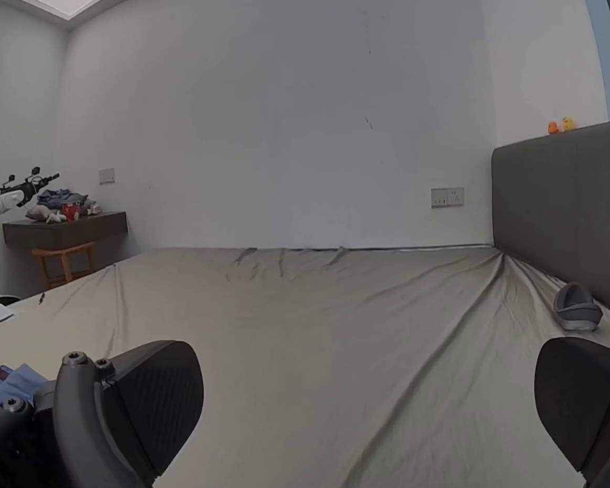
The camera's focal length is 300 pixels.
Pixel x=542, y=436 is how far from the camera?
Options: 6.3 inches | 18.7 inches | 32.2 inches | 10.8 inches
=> 10.8 inches
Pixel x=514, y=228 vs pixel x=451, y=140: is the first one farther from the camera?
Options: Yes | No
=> No
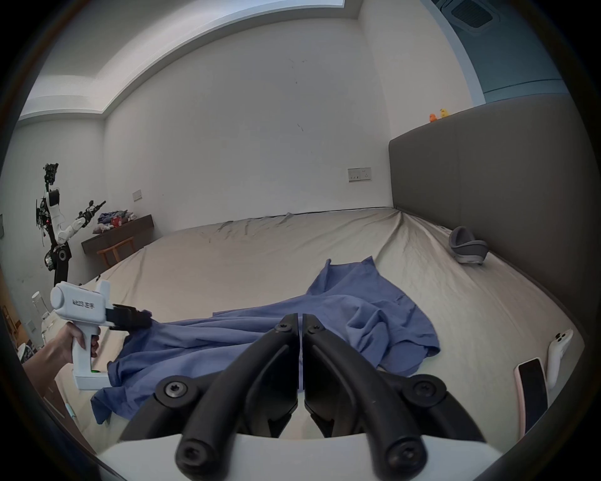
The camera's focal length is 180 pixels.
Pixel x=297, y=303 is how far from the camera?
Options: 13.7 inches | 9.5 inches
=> 13.7 inches
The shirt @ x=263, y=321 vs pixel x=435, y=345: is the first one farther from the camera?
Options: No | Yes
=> Yes
